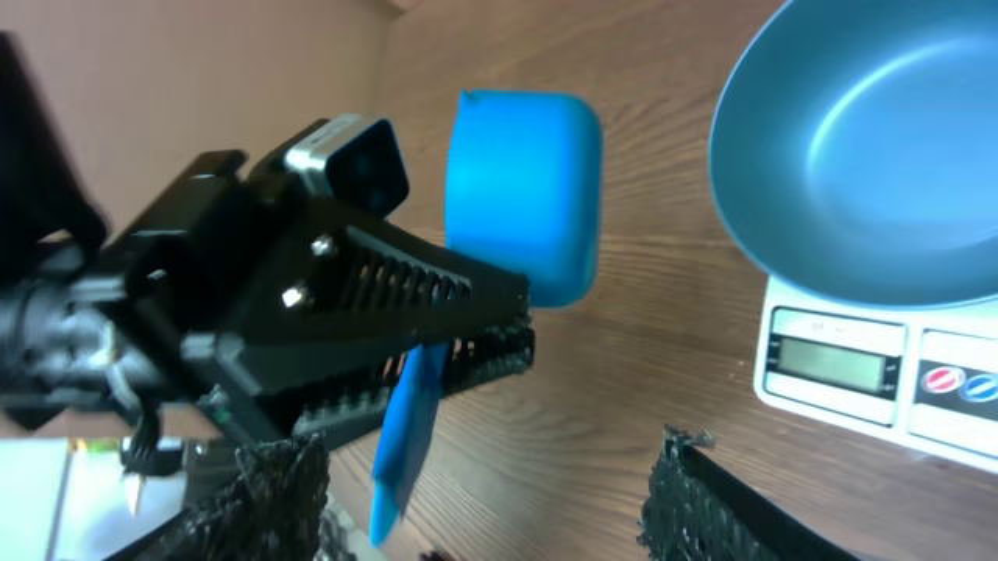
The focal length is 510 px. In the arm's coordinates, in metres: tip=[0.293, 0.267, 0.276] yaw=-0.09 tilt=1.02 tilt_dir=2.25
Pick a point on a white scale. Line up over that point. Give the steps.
White scale: at (878, 371)
Going straight down, the gripper lands at: (877, 422)
Error right in the image: about 0.005 m
Error up in the image: about 0.027 m
Image right, in the arm's axes = (cos(yaw), sin(yaw)) = (cos(-0.09), sin(-0.09)) = (0.996, -0.090)
Image up, in the arm's axes = (-sin(yaw), cos(yaw)) = (0.090, 0.996)
Move = error right * image right + error up * image up = 0.005 * (0.996, -0.090) + 0.027 * (0.090, 0.996) = (0.007, 0.026) m
Goal = tip + move = (0.293, 0.267) + (0.007, 0.026) = (0.300, 0.293) m
Distance to move = sqrt(0.007^2 + 0.026^2) = 0.027 m
Lined up before moving (within 0.02 m)? 0.027 >= 0.02, so no
